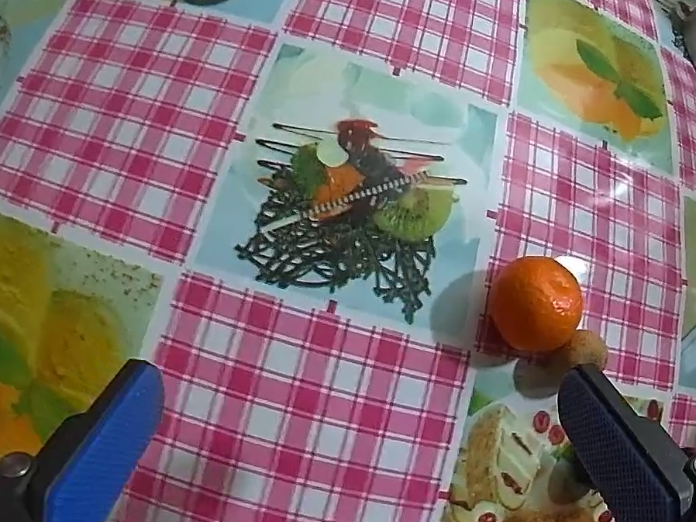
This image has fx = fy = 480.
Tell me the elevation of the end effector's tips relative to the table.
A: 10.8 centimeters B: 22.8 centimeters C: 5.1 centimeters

C: 5.1 centimeters

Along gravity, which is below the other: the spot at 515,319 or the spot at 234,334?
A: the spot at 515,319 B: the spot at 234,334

B: the spot at 234,334

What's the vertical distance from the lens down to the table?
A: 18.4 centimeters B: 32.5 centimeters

A: 18.4 centimeters

